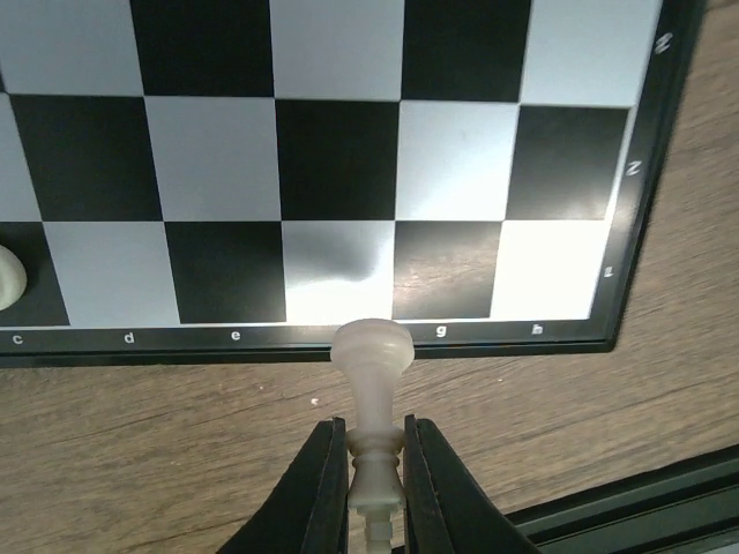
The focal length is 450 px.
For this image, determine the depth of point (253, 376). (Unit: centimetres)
Around 16.4 centimetres
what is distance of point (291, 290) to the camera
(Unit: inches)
Around 5.2 inches
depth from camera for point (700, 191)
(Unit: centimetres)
Around 14.9 centimetres
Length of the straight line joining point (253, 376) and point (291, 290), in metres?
Around 0.048 metres
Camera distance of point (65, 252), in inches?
Around 4.8 inches
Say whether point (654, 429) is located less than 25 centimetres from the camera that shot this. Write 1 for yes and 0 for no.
1
